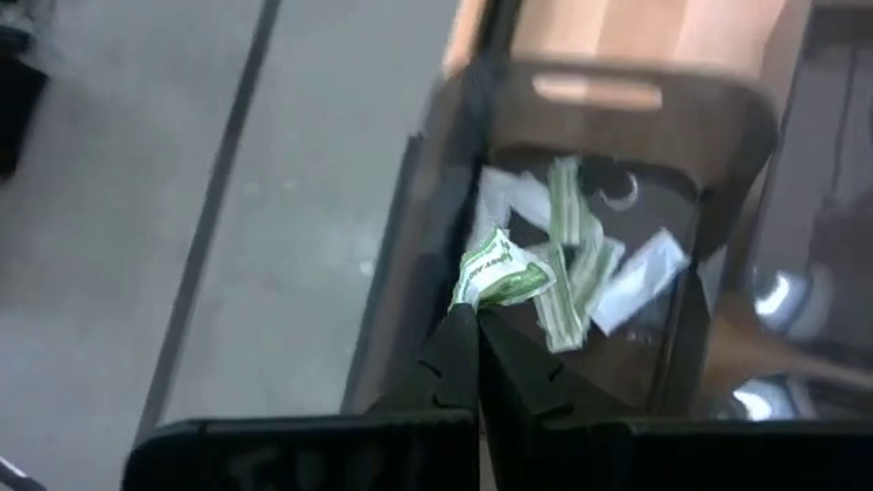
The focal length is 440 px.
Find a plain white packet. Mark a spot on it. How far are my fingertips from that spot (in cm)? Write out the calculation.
Where the fingertips would meet: at (481, 327), depth ≈ 11.0 cm
Plain white packet: at (656, 263), depth ≈ 23.4 cm
Ahead = object depth − fingertip depth = 23.4 − 11.0 = 12.4 cm
Right of the fingertips ≈ 10.5 cm
Down from the fingertips ≈ -1.2 cm
Total distance = √(ahead² + right² + down²) = √(12.4² + 10.5² + (-1.2)²) = 16.3 cm
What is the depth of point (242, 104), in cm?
149.2
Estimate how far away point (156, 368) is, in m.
1.46
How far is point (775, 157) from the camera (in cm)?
16.4
